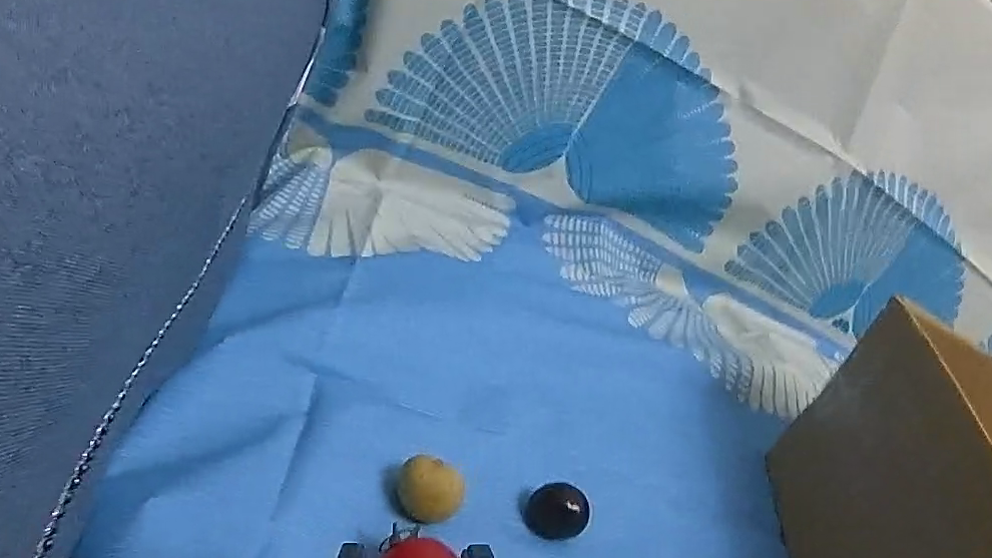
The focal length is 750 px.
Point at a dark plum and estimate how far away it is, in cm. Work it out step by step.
Position in the image: (555, 510)
Opposite edges: (520, 511), (590, 511)
Size in pixels = 590 - 520 = 70 px
True size ~ 3.0 cm
Distance = focal length * true size / size in pixels = 750 * 3.0 / 70 = 32.1 cm
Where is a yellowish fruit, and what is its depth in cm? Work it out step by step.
Position in the image: (430, 487)
Opposite edges: (395, 476), (461, 506)
Size in pixels = sqrt((461 - 395)**2 + (506 - 476)**2) = 72 px
True size ~ 2.8 cm
Distance = focal length * true size / size in pixels = 750 * 2.8 / 72 = 29.2 cm
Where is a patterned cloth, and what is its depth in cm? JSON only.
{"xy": [643, 14], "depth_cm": 46.1}
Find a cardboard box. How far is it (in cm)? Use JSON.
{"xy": [944, 515], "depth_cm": 26.9}
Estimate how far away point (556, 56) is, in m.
0.473
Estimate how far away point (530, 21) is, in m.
0.458
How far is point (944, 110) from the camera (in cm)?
48.7
